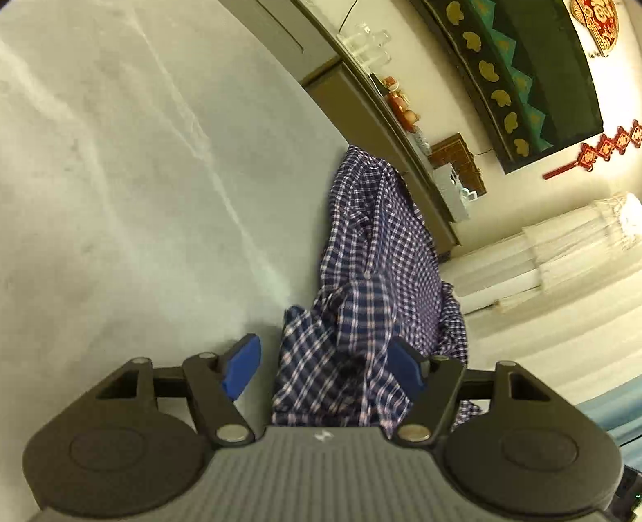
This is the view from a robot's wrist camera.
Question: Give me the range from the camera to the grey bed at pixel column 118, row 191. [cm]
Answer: 11.3 cm

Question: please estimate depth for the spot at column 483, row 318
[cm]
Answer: 177.7 cm

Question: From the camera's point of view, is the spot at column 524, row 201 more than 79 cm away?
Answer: Yes

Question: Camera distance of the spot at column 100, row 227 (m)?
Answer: 0.101 m

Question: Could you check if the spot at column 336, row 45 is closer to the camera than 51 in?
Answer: Yes

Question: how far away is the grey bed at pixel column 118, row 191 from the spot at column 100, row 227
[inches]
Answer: 0.8 in

